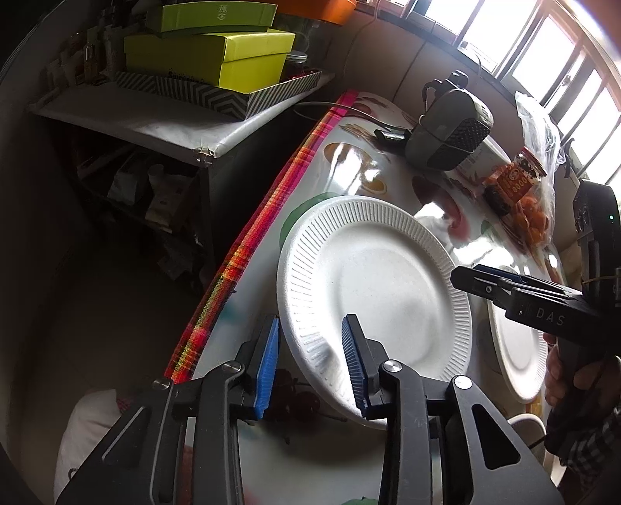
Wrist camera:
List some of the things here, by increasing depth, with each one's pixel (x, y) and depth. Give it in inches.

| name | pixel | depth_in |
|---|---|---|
| gray electronic device | [457, 122] | 7.8 |
| glass jar | [294, 67] | 12.0 |

